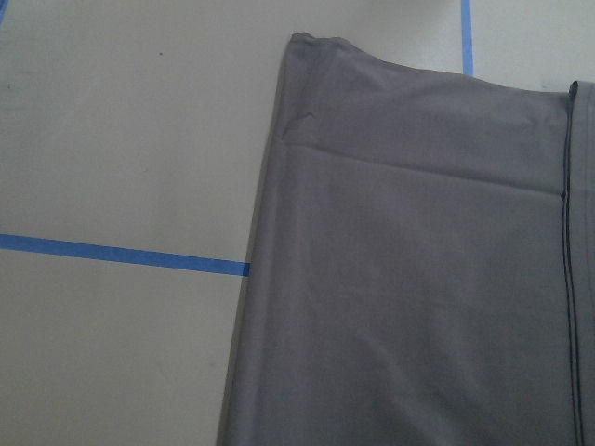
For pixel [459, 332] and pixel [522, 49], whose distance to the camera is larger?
Pixel [522, 49].
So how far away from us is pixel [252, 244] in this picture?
32.3 centimeters.
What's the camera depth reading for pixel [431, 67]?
39.6 centimeters.
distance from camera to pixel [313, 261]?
32.6 centimeters.
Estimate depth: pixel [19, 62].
33.0 centimeters.
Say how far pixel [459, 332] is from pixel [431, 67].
23.6 centimeters.
